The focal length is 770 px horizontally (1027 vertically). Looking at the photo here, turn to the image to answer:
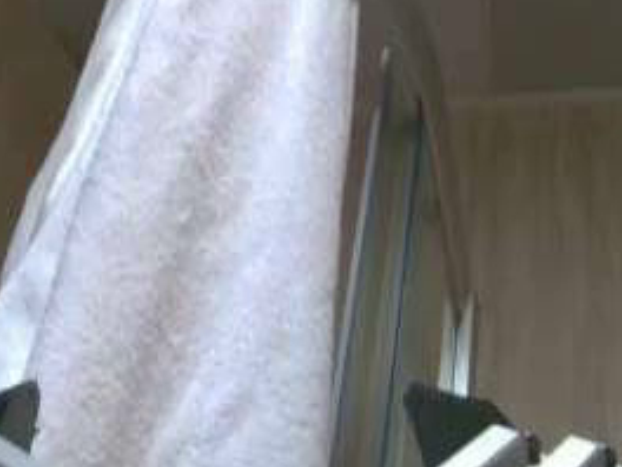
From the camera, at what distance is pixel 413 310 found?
931mm

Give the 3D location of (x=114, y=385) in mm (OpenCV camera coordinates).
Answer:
(-121, 70, 466)

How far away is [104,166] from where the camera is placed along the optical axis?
519 mm

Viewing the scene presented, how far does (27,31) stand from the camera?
1534 millimetres

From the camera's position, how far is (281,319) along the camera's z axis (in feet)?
1.812

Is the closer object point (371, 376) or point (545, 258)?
point (371, 376)

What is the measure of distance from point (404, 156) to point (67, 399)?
2.056 ft

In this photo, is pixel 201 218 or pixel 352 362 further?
pixel 352 362

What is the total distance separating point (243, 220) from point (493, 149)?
3.295ft

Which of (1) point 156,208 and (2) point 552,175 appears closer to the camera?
(1) point 156,208

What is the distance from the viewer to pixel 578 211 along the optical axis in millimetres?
1397

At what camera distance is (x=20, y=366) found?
48.6 centimetres

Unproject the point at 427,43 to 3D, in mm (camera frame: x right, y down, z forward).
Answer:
(144, -182, 998)

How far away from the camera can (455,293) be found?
4.171 ft

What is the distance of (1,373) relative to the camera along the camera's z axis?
486 mm

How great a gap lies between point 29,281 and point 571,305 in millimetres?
1002

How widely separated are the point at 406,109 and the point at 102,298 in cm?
62.7
